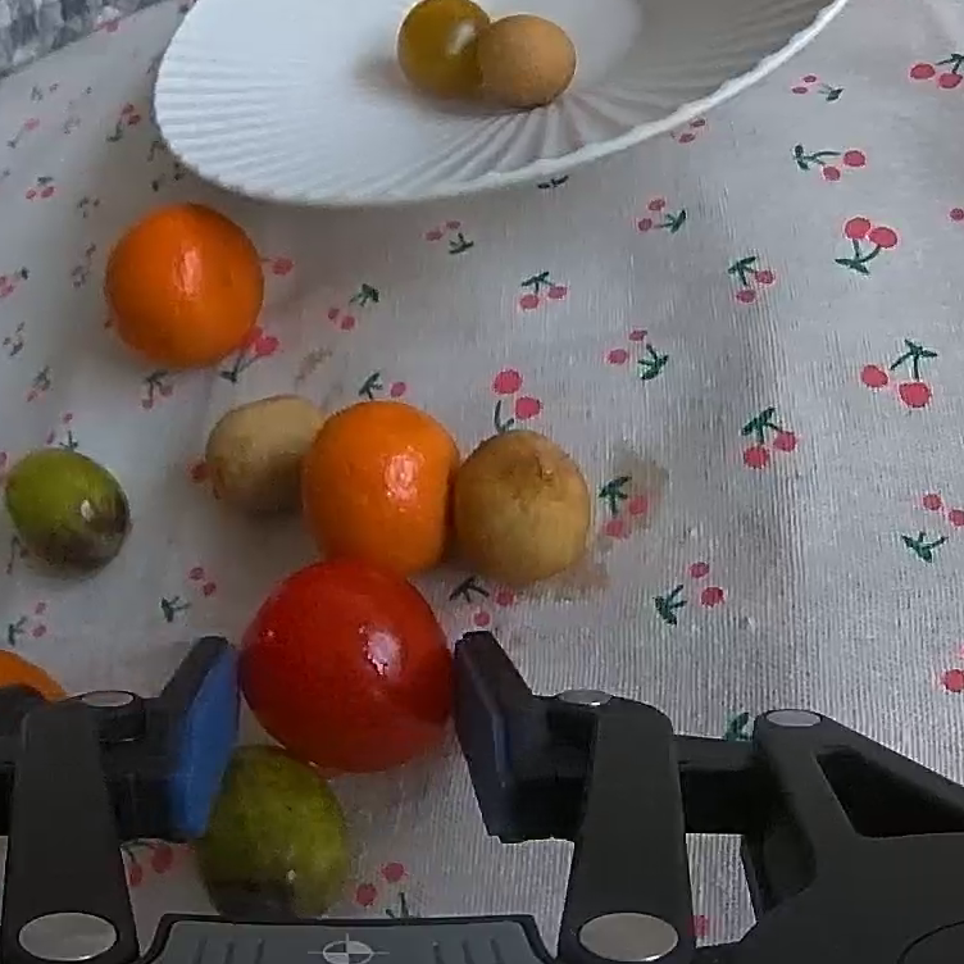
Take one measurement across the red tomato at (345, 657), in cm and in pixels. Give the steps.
True size: about 3.3 cm
Edges: (345, 559), (345, 771)
Size in pixels = 771 - 559 = 212 px
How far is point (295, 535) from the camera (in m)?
0.208
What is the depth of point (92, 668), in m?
0.210
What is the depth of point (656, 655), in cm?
15.7
